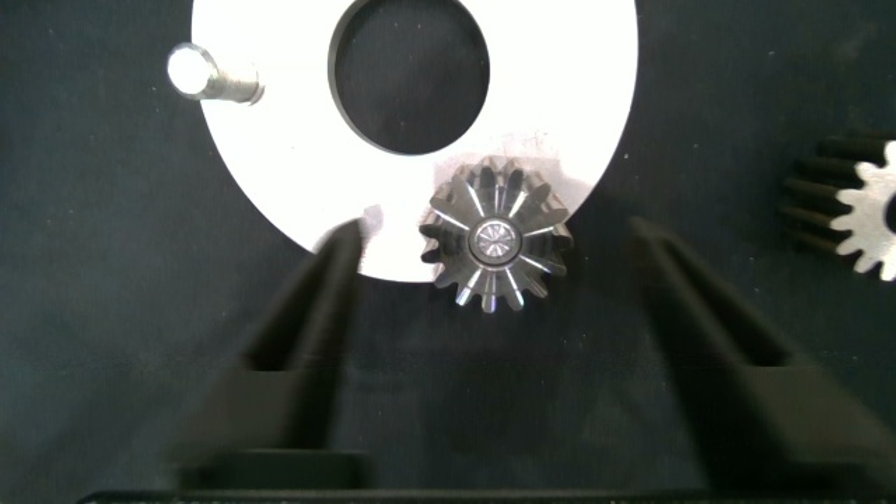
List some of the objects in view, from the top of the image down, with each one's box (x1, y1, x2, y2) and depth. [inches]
white round plate: [192, 0, 638, 283]; 5.5 in
small metal gear: [781, 134, 896, 281]; 4.9 in
metal spur gear: [420, 160, 573, 314]; 4.7 in

